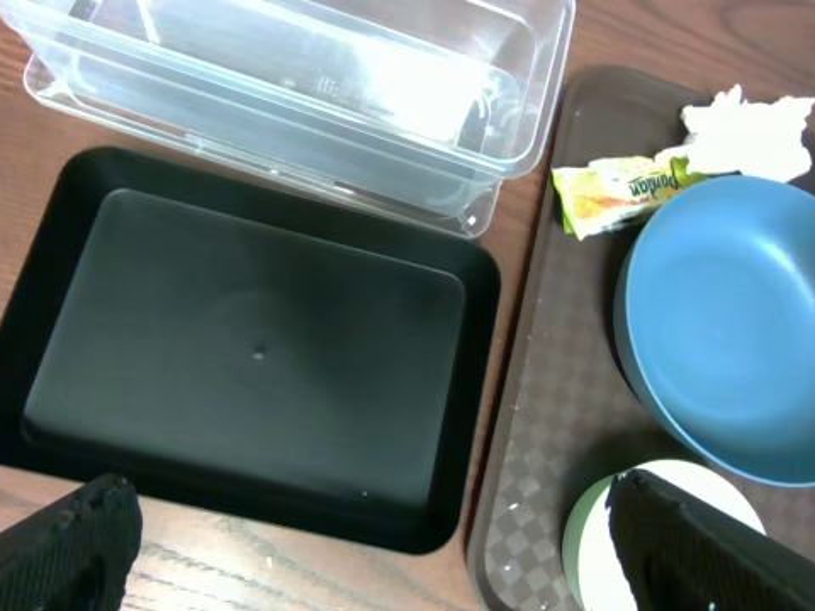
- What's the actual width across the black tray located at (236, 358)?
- 19.4cm
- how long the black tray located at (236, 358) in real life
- 27.6cm
